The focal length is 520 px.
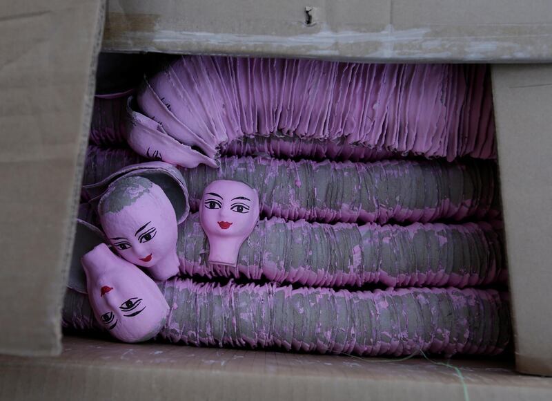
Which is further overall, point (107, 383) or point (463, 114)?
point (463, 114)

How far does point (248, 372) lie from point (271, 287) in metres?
0.19

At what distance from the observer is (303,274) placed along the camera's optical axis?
2.46 ft

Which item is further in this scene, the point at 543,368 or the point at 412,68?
the point at 412,68

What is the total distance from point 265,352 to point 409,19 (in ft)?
1.54

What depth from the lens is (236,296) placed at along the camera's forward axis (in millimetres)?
730

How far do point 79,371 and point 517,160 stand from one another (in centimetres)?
55

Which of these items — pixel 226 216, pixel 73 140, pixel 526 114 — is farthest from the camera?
pixel 226 216

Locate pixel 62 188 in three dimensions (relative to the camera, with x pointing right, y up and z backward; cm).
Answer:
(-21, 1, -50)

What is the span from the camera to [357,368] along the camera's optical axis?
0.62 metres

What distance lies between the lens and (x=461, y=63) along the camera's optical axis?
0.66 m

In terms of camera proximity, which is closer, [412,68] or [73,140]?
[73,140]

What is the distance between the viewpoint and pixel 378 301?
29.0 inches

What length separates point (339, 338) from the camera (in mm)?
715

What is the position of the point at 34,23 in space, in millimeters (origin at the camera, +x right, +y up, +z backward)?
(-251, 183, -536)

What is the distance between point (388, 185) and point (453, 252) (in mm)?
133

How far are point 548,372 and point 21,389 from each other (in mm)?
588

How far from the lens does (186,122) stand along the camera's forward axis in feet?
2.35

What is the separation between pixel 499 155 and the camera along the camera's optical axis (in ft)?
1.97

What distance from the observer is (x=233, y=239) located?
724 mm

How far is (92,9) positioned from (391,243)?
0.49m

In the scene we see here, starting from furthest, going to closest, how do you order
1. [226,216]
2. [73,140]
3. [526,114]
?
[226,216] > [526,114] > [73,140]

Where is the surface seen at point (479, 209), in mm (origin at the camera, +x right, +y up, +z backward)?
(299, -14, -759)
